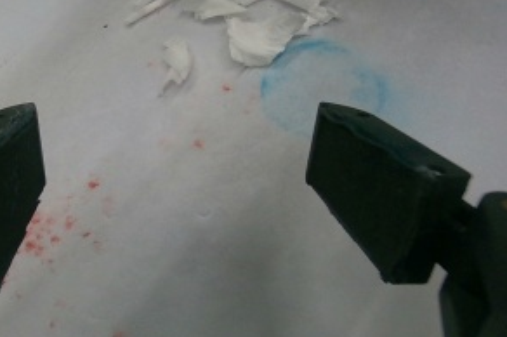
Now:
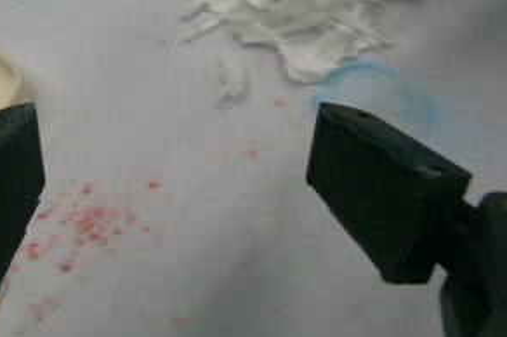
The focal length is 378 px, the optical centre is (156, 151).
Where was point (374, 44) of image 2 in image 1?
[324, 19]
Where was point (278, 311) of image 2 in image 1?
[226, 319]
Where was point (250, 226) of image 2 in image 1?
[196, 225]
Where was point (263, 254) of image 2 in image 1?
[209, 255]
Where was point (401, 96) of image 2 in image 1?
[353, 74]
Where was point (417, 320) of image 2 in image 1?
[370, 319]
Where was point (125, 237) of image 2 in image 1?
[63, 244]
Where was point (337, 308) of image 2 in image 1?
[288, 311]
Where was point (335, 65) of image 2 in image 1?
[283, 47]
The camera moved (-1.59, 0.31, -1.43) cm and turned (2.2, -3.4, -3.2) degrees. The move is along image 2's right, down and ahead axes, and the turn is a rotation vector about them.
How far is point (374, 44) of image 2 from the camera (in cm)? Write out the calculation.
Match in image 1: (324, 19)
Lens distortion: small
Corrected for the turn = (324, 19) rotated by (-2.2, 3.4, 3.2) degrees = (356, 42)
Disparity in x = 356 - 374 = -18 px
Pixels from centre = 356 - 156 = 200 px
Depth = (focal length * move right - pixels from centre * move ahead) / disparity = (378 * (-1.59) - 200 * (-1.43)) / (-18) = (-601.02 - (-286)) / (-18) = -315.02 / (-18) = 17.5 cm
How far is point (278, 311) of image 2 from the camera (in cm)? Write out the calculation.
Match in image 1: (226, 319)
Lens distortion: small
Corrected for the turn = (226, 319) rotated by (-2.2, 3.4, 3.2) degrees = (241, 343)
Disparity in x = 241 - 278 = -37 px
Pixels from centre = 241 - 156 = 85 px
Depth = (focal length * move right - pixels from centre * move ahead) / disparity = (378 * (-1.59) - 85 * (-1.43)) / (-37) = (-601.02 - (-121.55)) / (-37) = -479.47 / (-37) = 13.0 cm
